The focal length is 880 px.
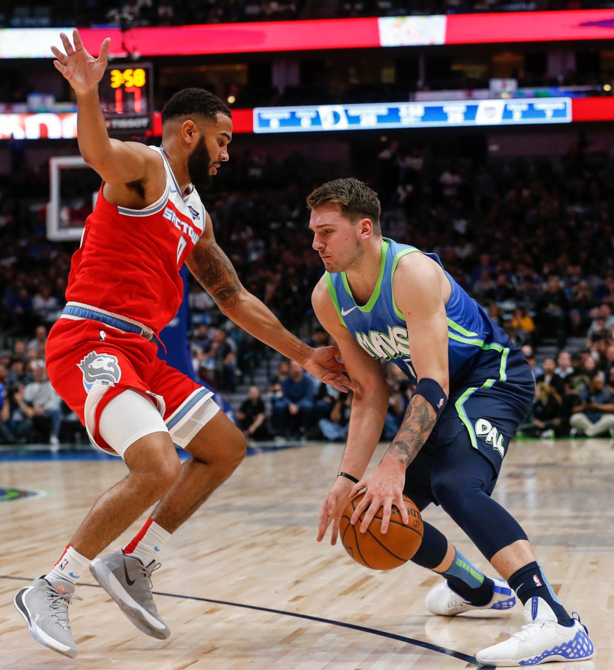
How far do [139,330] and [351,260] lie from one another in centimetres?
93

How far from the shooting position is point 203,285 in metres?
4.53

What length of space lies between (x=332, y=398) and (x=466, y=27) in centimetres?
1156

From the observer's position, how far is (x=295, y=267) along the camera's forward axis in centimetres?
1959

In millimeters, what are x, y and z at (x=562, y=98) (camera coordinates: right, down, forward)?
(5769, -5350, 19828)

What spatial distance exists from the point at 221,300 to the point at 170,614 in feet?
4.93

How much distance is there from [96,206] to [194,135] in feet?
1.70

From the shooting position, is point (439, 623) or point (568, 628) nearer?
point (568, 628)

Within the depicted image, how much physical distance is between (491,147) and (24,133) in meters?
12.5

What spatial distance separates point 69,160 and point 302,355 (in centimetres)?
843

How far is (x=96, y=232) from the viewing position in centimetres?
364

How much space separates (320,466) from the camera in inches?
406

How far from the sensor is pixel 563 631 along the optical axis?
3141 millimetres

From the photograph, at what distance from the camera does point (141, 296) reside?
3.65m

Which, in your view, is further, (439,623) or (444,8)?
(444,8)

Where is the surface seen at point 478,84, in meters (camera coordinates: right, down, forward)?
(3.98, -5.82, 20.33)

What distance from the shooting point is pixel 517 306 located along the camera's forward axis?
1617 centimetres

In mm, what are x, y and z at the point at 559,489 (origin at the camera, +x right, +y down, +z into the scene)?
(2342, 1428, 8117)

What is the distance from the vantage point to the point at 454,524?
6508mm

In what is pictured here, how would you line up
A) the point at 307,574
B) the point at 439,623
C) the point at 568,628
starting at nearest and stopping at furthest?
the point at 568,628
the point at 439,623
the point at 307,574

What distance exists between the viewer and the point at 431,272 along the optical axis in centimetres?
347

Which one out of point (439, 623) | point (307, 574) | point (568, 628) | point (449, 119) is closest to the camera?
point (568, 628)

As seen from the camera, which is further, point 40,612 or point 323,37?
point 323,37
